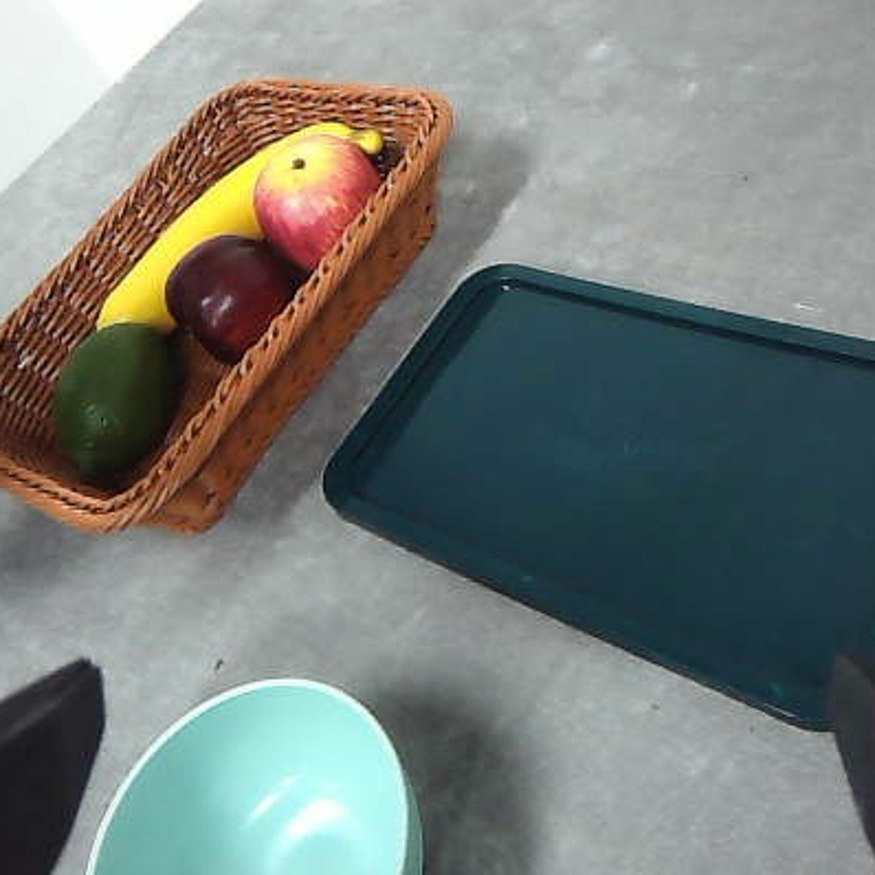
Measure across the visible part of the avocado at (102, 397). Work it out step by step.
Physical size ~ 5.8 cm
Endpoints: (59, 383), (169, 420)
Size in the image = sqrt((169 - 59)**2 + (420 - 383)**2) = 116 px
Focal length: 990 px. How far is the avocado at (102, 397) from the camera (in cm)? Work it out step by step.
Distance from the camera = focal length * physical size / size in the image = 990 * 5.8 / 116 = 49.5 cm
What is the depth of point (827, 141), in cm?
50.4
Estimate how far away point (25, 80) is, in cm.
147.5
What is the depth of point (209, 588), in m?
0.476
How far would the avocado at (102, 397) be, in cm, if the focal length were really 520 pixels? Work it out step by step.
Distance from the camera = focal length * physical size / size in the image = 520 * 5.8 / 116 = 26.0 cm
